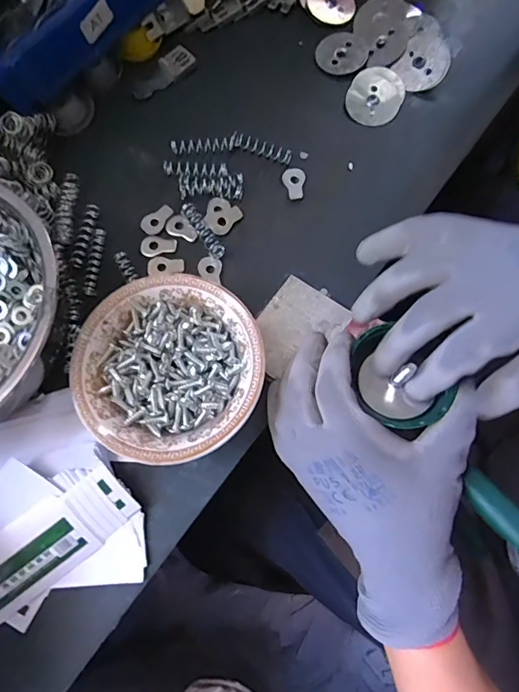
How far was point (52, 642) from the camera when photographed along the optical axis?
28.4cm

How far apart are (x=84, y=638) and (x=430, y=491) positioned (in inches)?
9.21

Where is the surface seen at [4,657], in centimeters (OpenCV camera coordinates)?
(-16.0, 19.6, 28.0)

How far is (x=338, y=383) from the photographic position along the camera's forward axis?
0.254 m

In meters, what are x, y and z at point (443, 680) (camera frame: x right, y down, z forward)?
(0.099, 0.181, 0.241)

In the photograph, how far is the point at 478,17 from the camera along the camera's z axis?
406 mm

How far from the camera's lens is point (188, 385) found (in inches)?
11.78

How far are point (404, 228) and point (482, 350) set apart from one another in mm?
81

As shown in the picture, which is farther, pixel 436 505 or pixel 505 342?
pixel 436 505

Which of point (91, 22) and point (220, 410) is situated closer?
point (220, 410)

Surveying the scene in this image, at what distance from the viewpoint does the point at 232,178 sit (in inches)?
14.20

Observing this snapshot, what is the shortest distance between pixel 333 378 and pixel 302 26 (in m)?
0.355

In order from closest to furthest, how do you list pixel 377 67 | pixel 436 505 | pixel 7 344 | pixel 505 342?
pixel 505 342 → pixel 436 505 → pixel 7 344 → pixel 377 67

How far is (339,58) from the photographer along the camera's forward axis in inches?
15.77

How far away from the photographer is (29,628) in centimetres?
28.6

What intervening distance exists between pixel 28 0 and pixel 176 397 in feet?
1.087

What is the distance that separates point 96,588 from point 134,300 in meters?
0.190

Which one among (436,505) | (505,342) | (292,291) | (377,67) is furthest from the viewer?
(377,67)

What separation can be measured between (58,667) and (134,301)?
0.236 m

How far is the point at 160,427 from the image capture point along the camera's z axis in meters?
0.291

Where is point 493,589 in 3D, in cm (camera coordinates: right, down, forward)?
(19.3, 20.2, 36.8)

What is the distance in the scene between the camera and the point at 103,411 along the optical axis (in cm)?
28.5

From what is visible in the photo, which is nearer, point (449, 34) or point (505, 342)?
point (505, 342)
